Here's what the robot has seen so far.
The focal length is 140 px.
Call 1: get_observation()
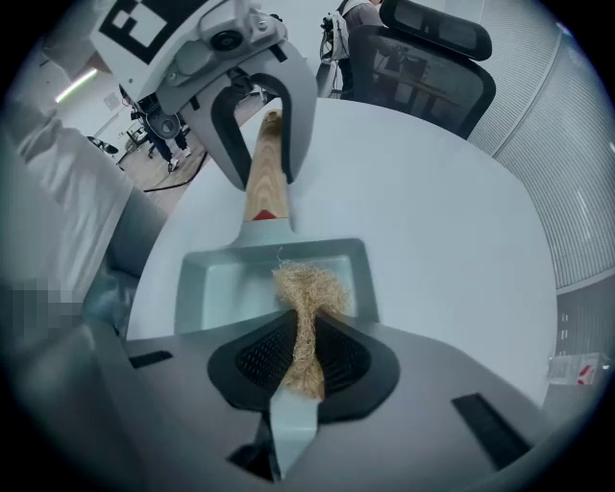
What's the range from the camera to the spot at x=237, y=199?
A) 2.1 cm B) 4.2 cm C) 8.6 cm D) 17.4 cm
D
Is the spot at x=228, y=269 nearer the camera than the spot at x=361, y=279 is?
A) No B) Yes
A
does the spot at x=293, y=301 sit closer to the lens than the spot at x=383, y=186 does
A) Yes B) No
A
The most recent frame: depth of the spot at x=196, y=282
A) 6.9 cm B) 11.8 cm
B
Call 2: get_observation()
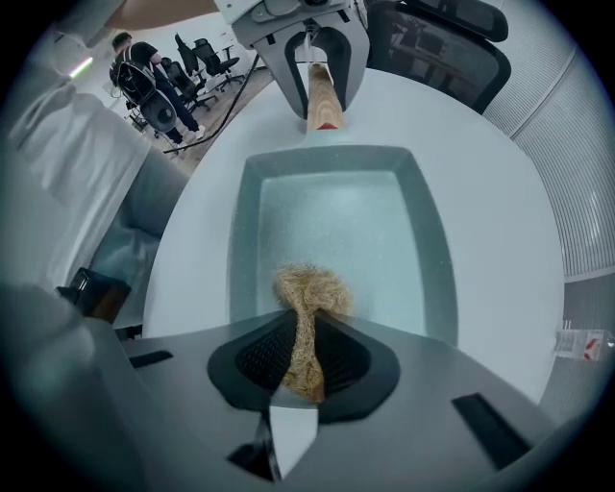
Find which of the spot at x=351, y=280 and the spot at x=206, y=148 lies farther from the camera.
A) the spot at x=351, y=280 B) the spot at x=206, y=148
B
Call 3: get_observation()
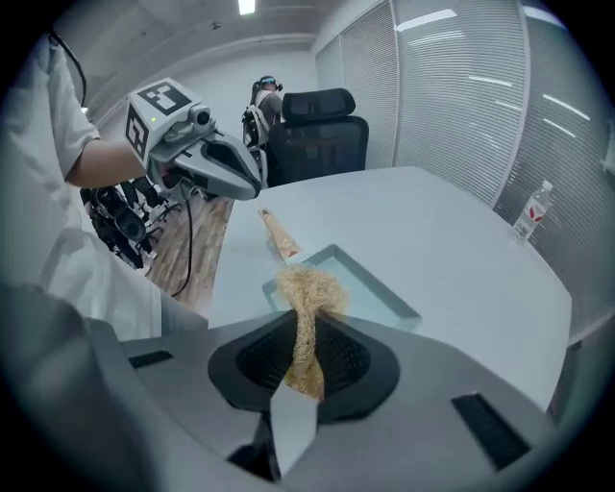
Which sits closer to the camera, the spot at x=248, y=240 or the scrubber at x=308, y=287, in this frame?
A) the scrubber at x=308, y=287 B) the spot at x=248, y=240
A
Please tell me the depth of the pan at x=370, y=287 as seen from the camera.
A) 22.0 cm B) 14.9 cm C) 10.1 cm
A
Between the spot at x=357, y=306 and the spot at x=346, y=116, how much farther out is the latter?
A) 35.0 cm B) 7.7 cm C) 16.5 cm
A
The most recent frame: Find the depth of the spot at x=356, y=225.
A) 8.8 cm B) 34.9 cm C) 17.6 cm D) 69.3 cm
B
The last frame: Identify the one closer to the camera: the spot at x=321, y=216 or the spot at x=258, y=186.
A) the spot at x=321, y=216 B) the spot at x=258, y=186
B
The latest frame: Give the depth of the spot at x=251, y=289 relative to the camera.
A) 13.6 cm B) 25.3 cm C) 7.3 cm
B
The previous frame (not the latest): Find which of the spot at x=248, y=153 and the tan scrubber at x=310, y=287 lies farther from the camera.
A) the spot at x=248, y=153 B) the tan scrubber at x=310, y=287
A
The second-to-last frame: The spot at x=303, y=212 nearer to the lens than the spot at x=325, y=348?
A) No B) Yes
A
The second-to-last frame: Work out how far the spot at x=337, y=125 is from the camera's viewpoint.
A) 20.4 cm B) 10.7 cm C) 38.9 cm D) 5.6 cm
B
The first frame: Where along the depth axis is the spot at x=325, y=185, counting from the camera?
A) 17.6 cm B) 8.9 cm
A
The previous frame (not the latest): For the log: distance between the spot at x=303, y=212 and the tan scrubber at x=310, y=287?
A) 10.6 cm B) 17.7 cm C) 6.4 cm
C
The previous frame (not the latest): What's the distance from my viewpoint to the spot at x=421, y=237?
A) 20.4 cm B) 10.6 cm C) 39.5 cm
B
